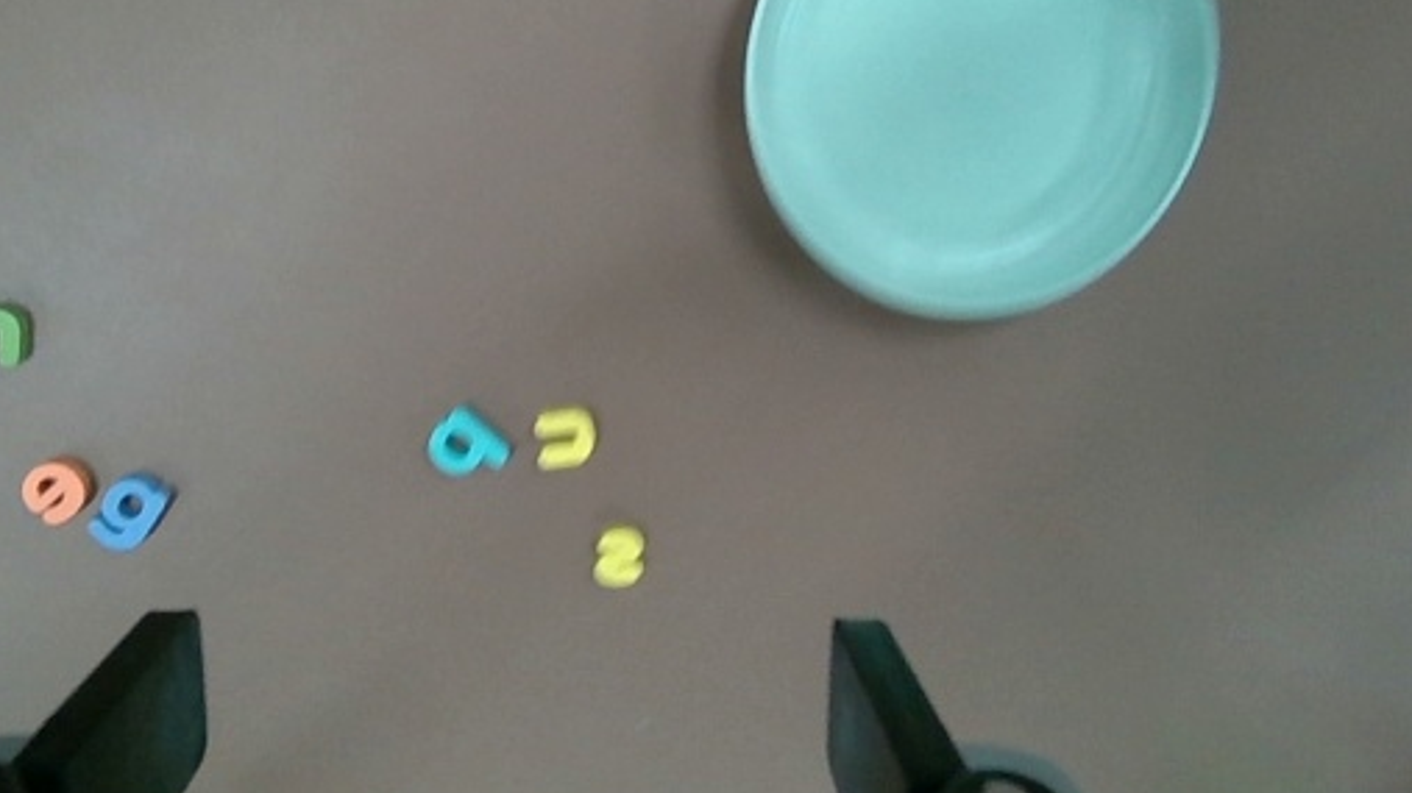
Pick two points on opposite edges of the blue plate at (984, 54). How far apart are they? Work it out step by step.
True span ≈ 19.7 cm
Edge pixels: (747, 66), (1215, 66)
Apparent span = 1215 − 747 = 468 px
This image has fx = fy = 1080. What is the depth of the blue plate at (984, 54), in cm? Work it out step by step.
Distance from the camera = focal length × true span / apparent span = 1080 × 19.7 / 468 = 45.5 cm
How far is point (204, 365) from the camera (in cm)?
46.1
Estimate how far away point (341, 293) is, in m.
0.46
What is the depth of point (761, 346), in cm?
47.6
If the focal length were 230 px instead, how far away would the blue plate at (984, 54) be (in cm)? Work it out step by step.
Distance from the camera = focal length × true span / apparent span = 230 × 19.7 / 468 = 9.7 cm
